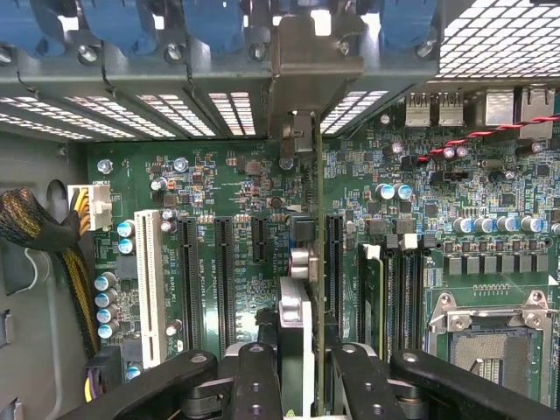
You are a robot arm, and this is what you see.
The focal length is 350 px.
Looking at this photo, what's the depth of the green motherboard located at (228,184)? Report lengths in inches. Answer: 7.6
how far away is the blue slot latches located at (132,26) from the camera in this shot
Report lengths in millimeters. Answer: 72
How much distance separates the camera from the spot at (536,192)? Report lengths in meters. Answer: 0.199
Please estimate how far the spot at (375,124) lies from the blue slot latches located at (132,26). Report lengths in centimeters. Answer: 14.4
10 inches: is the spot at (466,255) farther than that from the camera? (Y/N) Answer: N
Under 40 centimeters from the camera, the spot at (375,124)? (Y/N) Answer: Y
